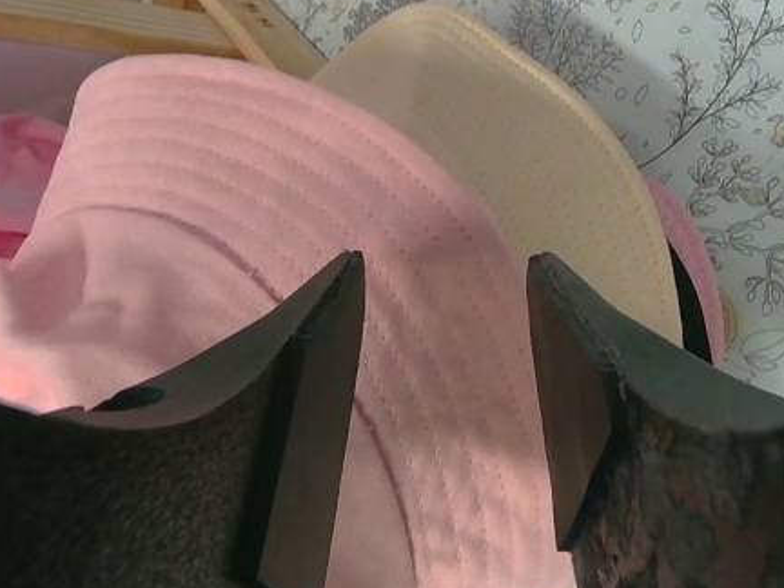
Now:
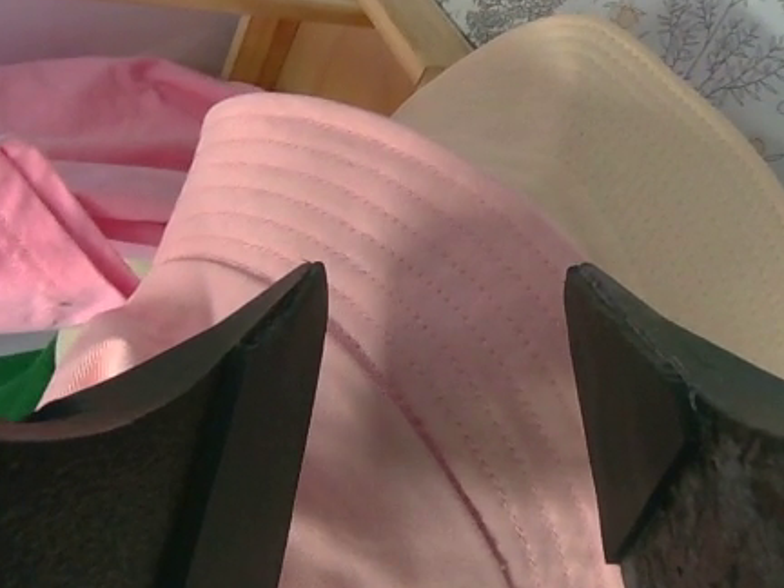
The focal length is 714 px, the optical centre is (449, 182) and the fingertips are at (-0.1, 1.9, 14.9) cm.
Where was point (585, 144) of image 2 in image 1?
[436, 105]
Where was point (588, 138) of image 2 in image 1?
[442, 98]
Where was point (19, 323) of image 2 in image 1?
out of view
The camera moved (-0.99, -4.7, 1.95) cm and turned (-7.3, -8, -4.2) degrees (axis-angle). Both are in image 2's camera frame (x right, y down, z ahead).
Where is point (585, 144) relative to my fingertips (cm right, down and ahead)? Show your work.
In image 1: (436, 105)
Lens distortion: small
With the camera's turn undone = (436, 105) rotated by (7.3, 8, 4.2) degrees = (546, 13)
Parallax in y = 13 - 144 = -131 px
Pixels from centre = 13 - 182 = -169 px
Depth = (focal length * move down - pixels from centre * move ahead) / parallax = (714 * (-4.7) - (-169) * 1.95) / (-131) = (-3355.8 - (-329.55)) / (-131) = -3026.25 / (-131) = 23.1 cm
Right of the camera = (x - centre x) * depth / focal length = (585 - 449) * 23.1 / 714 = 4.4 cm
Down from the camera = (y - centre y) * depth / focal length = (144 - 182) * 23.1 / 714 = -1.2 cm
From the fingertips = (right, down, depth) - fingertips = (4.4, -1.2, 23.1) - (-0.1, 1.9, 14.9) = (4.5, -3.1, 8.2) cm
Between the fingers? no
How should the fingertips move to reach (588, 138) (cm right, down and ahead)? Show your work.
In image 1: (442, 98)
Lens distortion: small
With the camera's turn undone = (442, 98) rotated by (7.3, 8, 4.2) degrees = (553, 6)
Parallax in y = 6 - 138 = -132 px
Pixels from centre = 6 - 182 = -176 px
Depth = (focal length * move down - pixels from centre * move ahead) / parallax = (714 * (-4.7) - (-176) * 1.95) / (-132) = (-3355.8 - (-343.2)) / (-132) = -3012.6 / (-132) = 22.8 cm
Right of the camera = (x - centre x) * depth / focal length = (588 - 449) * 22.8 / 714 = 4.4 cm
Down from the camera = (y - centre y) * depth / focal length = (138 - 182) * 22.8 / 714 = -1.4 cm
From the fingertips = (right, down, depth) - fingertips = (4.4, -1.4, 22.8) - (-0.1, 1.9, 14.9) = (4.5, -3.3, 7.9) cm
Between the fingers? no
